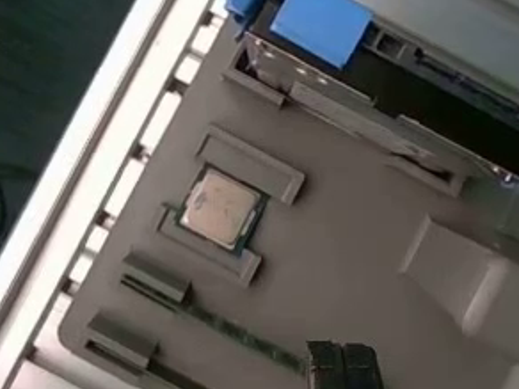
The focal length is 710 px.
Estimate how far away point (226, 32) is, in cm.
37.0
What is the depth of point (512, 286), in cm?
23.0
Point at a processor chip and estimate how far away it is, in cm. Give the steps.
Location: (223, 206)
Edge pixels: (189, 193), (251, 224)
Span in the image = √((251 - 189)² + (224 - 193)²) = 69 px
True span ≈ 3.5 cm
Distance = focal length · true span / span in the image = 710 · 3.5 / 69 = 36.0 cm
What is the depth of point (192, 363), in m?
0.36
